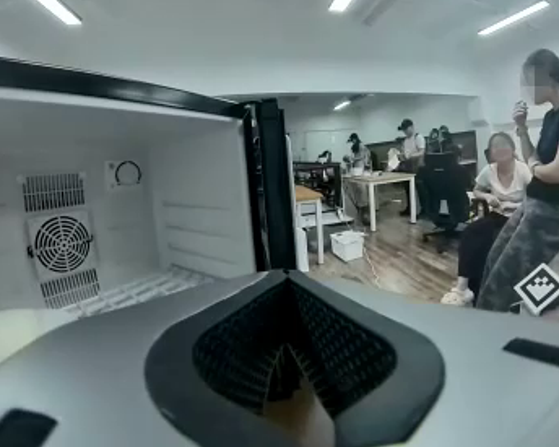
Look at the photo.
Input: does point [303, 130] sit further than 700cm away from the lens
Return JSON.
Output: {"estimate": false}
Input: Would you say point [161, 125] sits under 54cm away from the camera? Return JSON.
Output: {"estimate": true}
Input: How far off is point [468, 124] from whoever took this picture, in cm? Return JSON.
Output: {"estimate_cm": 415}
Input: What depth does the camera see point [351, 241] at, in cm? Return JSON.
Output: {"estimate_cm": 268}
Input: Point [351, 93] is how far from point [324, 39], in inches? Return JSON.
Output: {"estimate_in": 38}
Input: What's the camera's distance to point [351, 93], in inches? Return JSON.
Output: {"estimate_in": 132}
